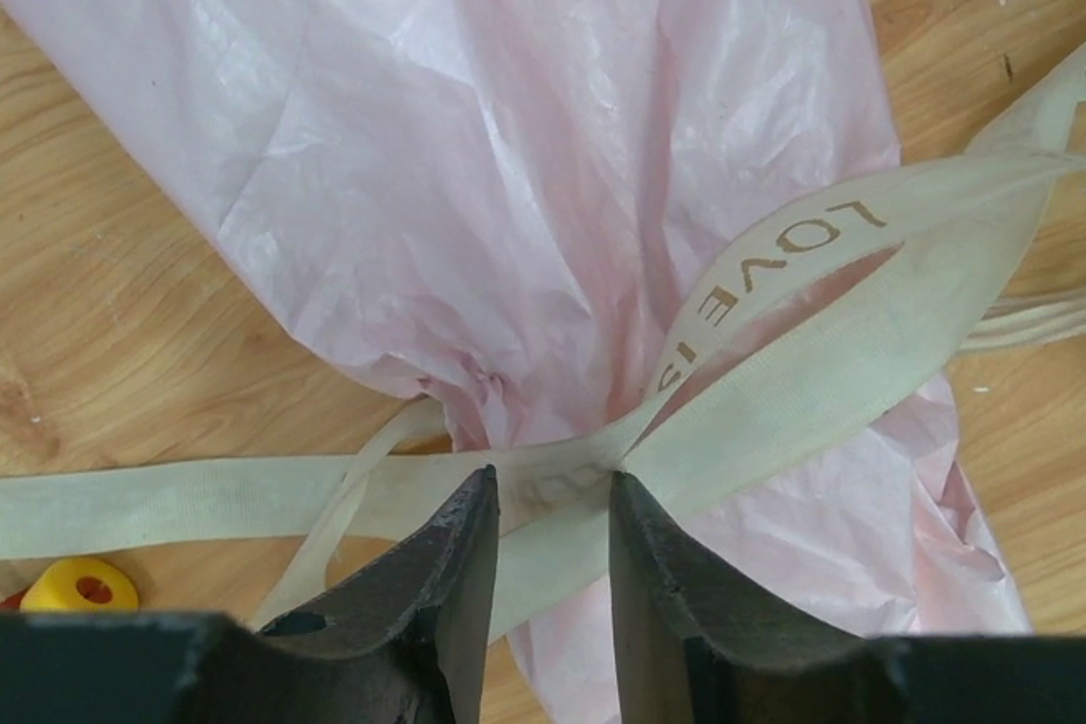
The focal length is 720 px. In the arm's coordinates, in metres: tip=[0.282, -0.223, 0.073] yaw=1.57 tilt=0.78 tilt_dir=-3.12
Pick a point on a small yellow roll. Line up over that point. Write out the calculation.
Small yellow roll: pixel (81, 585)
Where the gripper would land: (554, 480)
Offset right in the image ≈ -0.138 m
Offset up in the image ≈ -0.043 m
Image right, in the arm's axes = (cos(yaw), sin(yaw)) = (cos(1.57), sin(1.57)) = (0.001, 1.000)
Image up, in the arm's axes = (-sin(yaw), cos(yaw)) = (-1.000, 0.001)
Move = offset right × image right + offset up × image up = -0.138 × (0.001, 1.000) + (-0.043) × (-1.000, 0.001) = (0.043, -0.138) m
New position = tip + move = (0.282, -0.223) + (0.043, -0.138) = (0.325, -0.361) m
Length of the move = √(0.043² + (-0.138)²) = 0.145 m
Lined up to begin with (within 0.02 m)? 0.145 ≥ 0.02, so no
